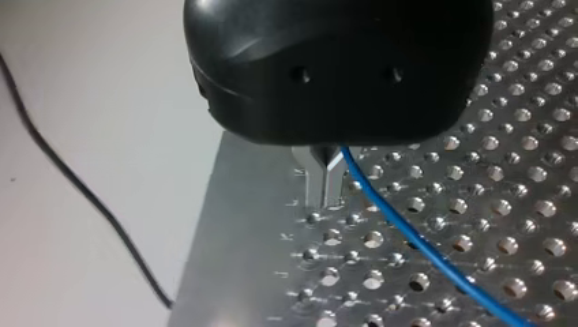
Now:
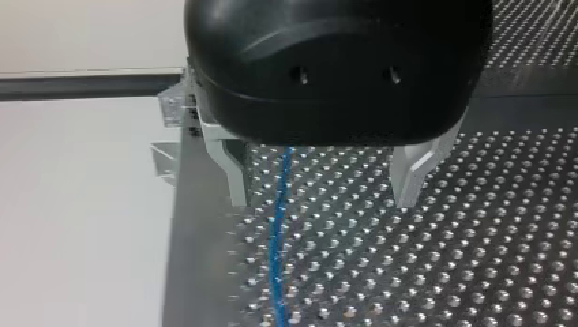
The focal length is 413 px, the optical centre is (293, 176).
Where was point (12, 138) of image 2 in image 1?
out of view
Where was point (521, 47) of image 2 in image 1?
out of view
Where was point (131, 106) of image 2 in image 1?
out of view
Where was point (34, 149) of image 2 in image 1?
out of view
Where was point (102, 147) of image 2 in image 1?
out of view
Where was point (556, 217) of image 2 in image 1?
out of view
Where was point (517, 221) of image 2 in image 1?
out of view
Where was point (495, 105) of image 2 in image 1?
out of view
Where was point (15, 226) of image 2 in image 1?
out of view
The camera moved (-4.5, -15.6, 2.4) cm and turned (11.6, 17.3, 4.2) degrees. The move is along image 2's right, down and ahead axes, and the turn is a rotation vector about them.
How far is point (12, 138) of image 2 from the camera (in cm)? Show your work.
Match in image 1: out of view, so can't triangulate
Estimated depth ≈ 44.9 cm
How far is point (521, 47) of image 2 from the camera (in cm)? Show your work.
Match in image 1: out of view, so can't triangulate
Estimated depth ≈ 61.5 cm
